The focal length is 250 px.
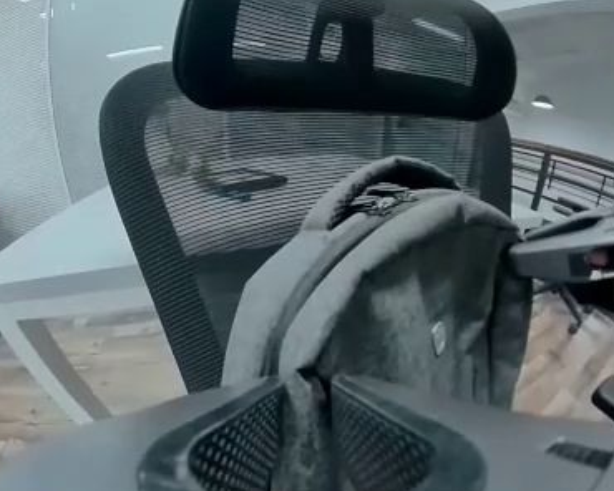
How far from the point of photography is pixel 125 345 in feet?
3.245

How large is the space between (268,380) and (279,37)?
0.800 ft

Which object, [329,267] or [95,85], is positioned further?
[95,85]

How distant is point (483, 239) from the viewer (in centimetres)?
16.0

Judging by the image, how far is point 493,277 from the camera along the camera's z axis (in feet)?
0.586

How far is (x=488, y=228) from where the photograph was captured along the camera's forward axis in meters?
0.160

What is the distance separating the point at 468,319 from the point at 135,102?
0.337 m

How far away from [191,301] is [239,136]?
0.158 m

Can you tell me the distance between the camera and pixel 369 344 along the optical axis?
11.5 cm

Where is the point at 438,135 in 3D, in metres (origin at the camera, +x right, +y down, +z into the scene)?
(0.167, -0.141, 0.283)

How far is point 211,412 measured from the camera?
7.0 centimetres

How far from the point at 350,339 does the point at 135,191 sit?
0.211 metres

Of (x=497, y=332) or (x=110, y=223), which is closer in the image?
(x=497, y=332)

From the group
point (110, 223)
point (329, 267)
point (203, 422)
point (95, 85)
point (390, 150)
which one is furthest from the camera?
point (95, 85)

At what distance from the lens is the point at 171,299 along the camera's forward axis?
0.204 metres

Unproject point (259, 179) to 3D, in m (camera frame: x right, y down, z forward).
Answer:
(-0.045, -0.063, 0.232)

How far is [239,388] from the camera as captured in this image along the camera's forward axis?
3.52 inches

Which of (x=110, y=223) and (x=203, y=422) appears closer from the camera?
(x=203, y=422)

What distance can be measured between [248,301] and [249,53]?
188 millimetres

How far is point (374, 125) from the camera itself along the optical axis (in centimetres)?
25.2

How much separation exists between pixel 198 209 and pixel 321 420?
0.196 metres

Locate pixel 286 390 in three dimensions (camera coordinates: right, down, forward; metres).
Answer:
(-0.009, 0.063, 0.099)

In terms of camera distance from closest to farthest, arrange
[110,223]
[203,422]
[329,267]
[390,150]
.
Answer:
1. [203,422]
2. [329,267]
3. [390,150]
4. [110,223]
